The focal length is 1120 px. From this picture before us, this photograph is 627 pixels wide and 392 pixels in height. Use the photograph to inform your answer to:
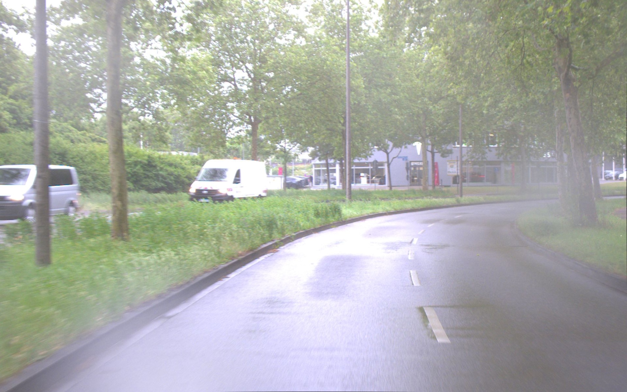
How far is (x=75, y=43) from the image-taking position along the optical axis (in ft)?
166

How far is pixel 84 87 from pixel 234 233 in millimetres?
31785

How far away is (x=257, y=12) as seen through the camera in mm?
65880

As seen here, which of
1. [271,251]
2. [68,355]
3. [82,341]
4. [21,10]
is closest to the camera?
[68,355]

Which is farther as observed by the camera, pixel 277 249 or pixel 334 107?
pixel 334 107

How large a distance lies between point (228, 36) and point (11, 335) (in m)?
58.2

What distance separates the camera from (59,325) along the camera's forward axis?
31.5ft

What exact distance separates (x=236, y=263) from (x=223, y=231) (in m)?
3.81

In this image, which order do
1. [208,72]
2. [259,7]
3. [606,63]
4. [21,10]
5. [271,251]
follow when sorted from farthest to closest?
[259,7] > [208,72] > [21,10] > [606,63] > [271,251]

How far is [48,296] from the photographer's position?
11.2 meters

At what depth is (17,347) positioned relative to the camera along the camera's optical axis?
8779 millimetres

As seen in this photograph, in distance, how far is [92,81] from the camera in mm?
54955

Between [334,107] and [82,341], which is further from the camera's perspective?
[334,107]

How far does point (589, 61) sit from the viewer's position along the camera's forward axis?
35.6m

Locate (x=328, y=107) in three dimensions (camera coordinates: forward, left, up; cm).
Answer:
(7094, -104, 530)

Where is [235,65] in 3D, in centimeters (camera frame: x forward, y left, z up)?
(6744, 455, 758)

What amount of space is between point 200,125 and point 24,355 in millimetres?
62330

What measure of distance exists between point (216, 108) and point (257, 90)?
7749 mm

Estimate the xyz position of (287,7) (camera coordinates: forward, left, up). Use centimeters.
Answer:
(6593, 141, 1080)

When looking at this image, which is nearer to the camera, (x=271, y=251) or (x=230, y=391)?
(x=230, y=391)

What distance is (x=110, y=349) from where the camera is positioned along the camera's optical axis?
9.65 m

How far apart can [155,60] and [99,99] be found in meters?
3.40

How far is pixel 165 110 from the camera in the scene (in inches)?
2228
